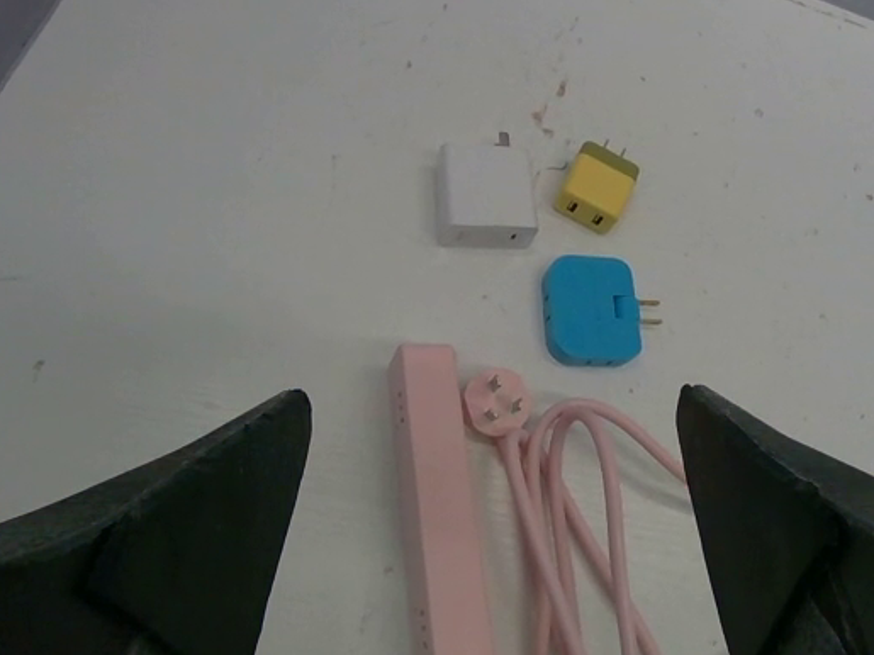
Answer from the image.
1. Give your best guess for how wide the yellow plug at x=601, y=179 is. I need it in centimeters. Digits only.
4.1
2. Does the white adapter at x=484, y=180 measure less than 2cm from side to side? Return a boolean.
false
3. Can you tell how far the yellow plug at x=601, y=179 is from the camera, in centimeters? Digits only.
41.4
